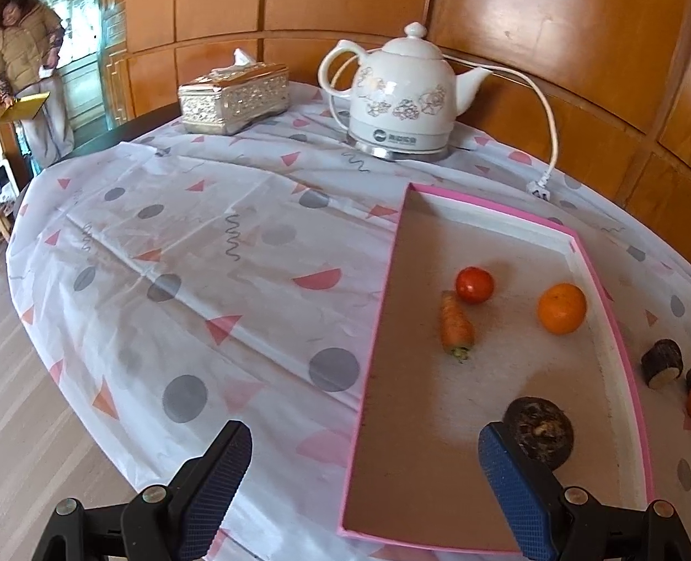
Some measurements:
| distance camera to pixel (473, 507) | 0.14m |
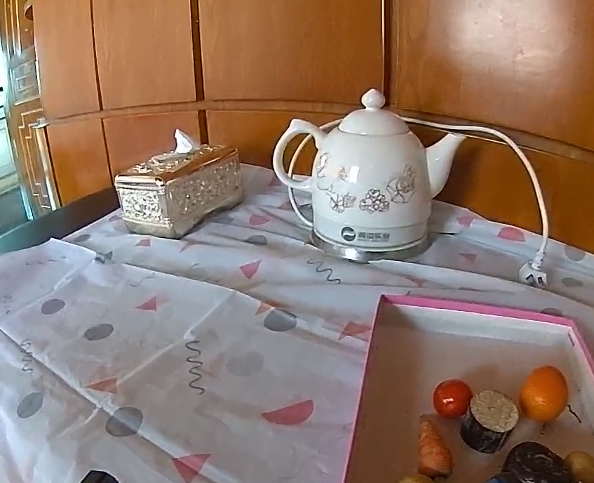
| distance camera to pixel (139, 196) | 0.58m |
